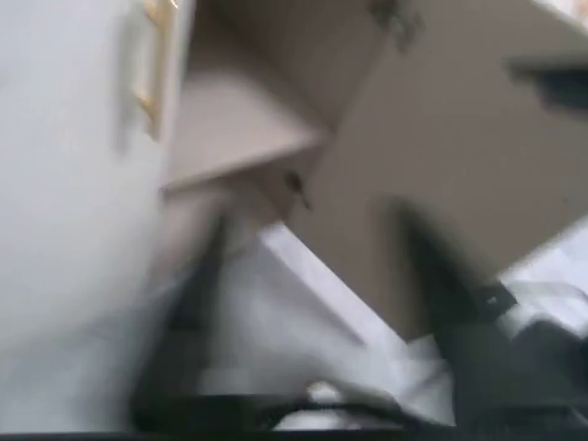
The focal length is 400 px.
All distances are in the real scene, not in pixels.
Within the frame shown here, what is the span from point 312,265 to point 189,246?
381 millimetres

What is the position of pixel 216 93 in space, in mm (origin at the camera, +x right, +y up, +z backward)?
(-140, 228, -721)

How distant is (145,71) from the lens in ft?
1.158

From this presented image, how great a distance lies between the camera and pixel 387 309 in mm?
902

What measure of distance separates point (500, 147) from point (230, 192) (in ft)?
1.872

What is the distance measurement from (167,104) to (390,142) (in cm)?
42.7

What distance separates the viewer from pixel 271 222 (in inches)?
37.39

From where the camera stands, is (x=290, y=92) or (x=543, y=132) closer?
(x=543, y=132)

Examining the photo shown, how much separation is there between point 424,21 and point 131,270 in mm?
590

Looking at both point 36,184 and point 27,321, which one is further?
point 27,321

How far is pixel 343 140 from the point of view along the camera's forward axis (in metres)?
0.762

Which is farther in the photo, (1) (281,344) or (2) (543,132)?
(1) (281,344)

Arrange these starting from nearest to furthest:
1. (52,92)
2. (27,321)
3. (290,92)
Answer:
(52,92) < (27,321) < (290,92)

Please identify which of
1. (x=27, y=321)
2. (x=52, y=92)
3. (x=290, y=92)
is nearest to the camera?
(x=52, y=92)

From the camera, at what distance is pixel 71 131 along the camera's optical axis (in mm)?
349

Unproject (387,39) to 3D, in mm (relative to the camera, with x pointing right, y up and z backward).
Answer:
(146, 282, -630)

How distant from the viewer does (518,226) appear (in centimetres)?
65.6

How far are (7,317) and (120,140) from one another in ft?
1.032

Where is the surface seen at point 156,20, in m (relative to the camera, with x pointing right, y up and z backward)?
(-0.110, 0.160, -0.319)

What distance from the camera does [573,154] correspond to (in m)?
0.568

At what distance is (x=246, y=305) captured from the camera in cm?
94.2

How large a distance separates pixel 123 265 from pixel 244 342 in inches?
14.59

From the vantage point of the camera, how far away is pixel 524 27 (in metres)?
0.526
